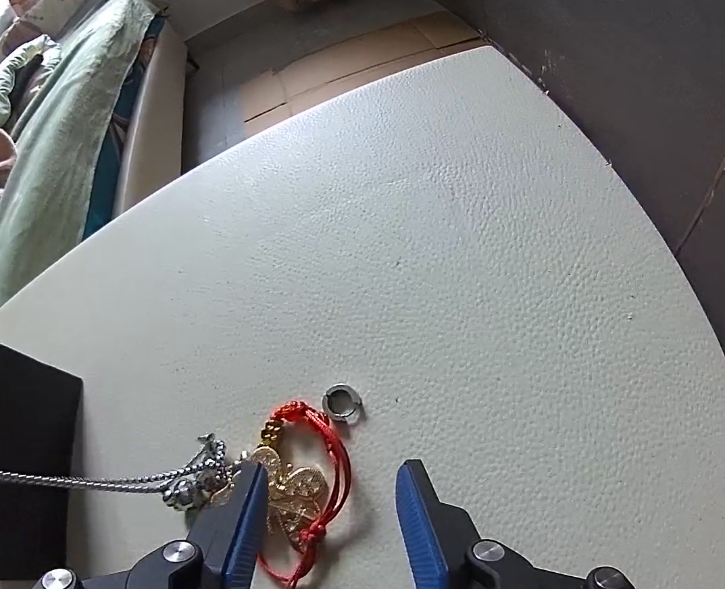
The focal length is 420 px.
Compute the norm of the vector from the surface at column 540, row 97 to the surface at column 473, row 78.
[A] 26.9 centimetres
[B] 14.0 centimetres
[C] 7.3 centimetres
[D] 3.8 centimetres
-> [D]
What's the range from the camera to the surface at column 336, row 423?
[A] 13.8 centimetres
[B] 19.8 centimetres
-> [A]
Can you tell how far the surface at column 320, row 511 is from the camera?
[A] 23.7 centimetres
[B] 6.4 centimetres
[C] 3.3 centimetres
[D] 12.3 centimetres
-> [D]
